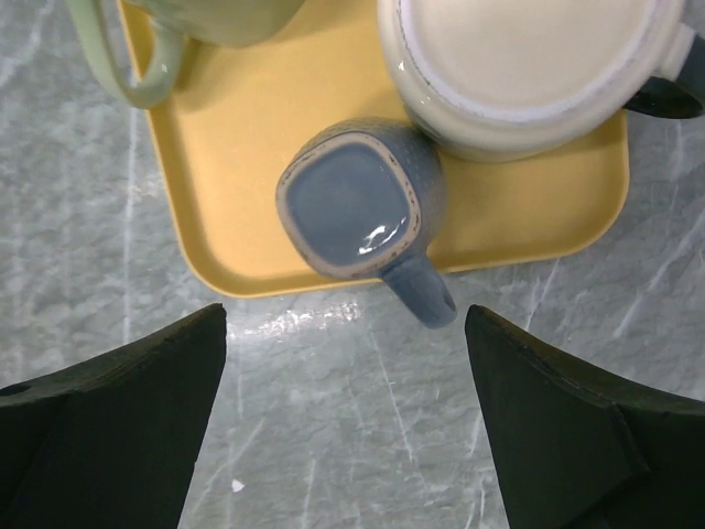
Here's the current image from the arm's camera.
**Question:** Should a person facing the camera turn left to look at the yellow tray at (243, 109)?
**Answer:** no

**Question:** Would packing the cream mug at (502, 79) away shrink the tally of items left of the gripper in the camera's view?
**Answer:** no

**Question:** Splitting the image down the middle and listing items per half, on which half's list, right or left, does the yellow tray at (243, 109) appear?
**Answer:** left

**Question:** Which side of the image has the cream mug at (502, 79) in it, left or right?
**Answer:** right

